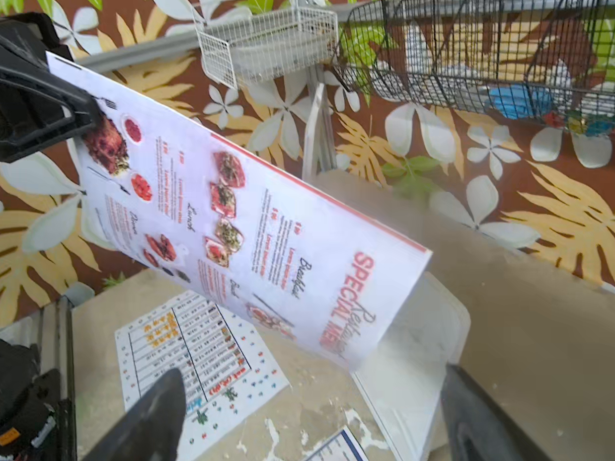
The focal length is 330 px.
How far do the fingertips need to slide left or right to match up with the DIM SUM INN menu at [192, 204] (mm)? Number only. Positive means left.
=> +68
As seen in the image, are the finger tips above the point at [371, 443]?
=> yes
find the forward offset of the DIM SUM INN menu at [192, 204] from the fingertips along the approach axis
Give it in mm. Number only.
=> 102
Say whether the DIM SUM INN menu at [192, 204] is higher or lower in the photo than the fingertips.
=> higher
